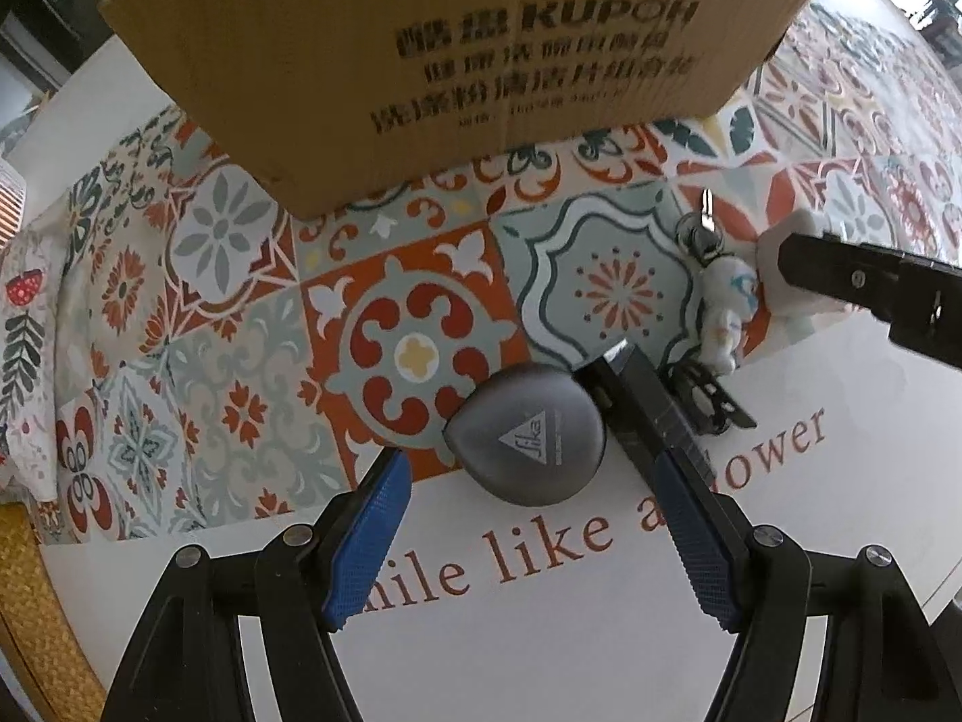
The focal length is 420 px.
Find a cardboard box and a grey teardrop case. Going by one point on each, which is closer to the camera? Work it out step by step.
Cardboard box: pixel (359, 40), depth ≈ 8.6 cm
Grey teardrop case: pixel (527, 435), depth ≈ 14.3 cm
Comparison: 8.6 < 14.3
Closer to the camera: cardboard box
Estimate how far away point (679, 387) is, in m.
0.15
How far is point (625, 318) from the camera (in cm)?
18.1
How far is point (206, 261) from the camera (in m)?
0.17
